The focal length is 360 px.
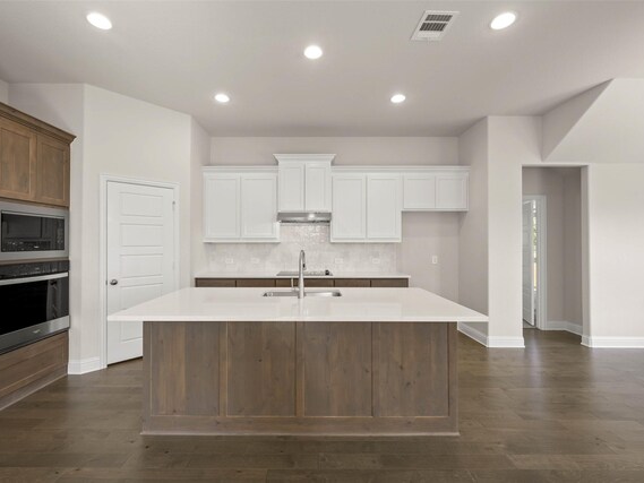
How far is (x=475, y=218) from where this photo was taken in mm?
4997

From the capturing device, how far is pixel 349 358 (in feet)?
8.12

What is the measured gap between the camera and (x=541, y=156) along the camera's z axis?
4.68 m

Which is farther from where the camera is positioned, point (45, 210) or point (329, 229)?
point (329, 229)

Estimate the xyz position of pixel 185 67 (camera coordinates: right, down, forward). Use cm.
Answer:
(-128, -163, 329)

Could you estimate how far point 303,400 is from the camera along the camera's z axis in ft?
8.09

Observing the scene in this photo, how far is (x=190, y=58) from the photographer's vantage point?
10.2ft

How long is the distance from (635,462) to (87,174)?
501cm

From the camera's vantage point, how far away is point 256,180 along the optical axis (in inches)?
198

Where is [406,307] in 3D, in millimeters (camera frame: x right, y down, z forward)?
(574, 447, 2451)

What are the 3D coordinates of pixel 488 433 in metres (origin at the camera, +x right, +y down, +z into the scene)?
(1.16, 1.35, 2.54)

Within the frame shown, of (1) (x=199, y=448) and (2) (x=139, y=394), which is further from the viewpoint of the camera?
(2) (x=139, y=394)

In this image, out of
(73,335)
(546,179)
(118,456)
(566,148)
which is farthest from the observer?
(546,179)

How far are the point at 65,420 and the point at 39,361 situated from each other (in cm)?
86

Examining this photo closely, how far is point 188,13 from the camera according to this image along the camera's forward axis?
8.20 feet

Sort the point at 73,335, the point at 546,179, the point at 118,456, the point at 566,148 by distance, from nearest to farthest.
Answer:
the point at 118,456
the point at 73,335
the point at 566,148
the point at 546,179

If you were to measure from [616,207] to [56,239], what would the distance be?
258 inches

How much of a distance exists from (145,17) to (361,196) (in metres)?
3.33

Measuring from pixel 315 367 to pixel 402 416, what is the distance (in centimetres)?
69

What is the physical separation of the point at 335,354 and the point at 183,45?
2.74 m

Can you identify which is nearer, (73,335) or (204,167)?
(73,335)

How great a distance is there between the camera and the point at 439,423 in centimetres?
249

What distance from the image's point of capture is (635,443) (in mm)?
2466
